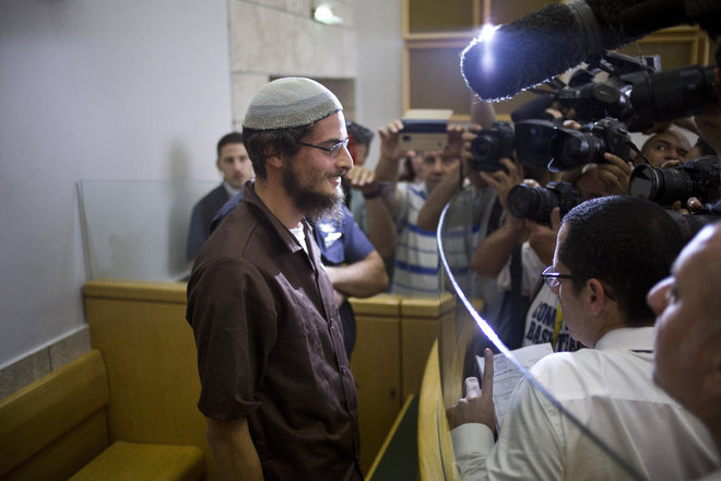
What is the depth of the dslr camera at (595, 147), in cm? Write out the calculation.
Edges: (549, 162), (636, 149)
Real size ≈ 19.4 cm
Size in the image = sqrt((636 - 549)^2 + (162 - 149)^2) = 88 px
Focal length ≈ 570 px
Depth = focal length * real size / size in the image = 570 * 19.4 / 88 = 125.7 cm
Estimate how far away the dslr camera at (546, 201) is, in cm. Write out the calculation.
Edges: (506, 204), (580, 202)
Real size ≈ 18.5 cm
Size in the image = sqrt((580 - 506)^2 + (204 - 202)^2) = 74 px
Depth = focal length * real size / size in the image = 570 * 18.5 / 74 = 142.5 cm
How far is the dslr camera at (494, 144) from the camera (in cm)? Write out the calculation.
Edges: (494, 122), (494, 172)
Real size ≈ 16.8 cm
Size in the image = 172 - 122 = 50 px
Depth = focal length * real size / size in the image = 570 * 16.8 / 50 = 191.5 cm
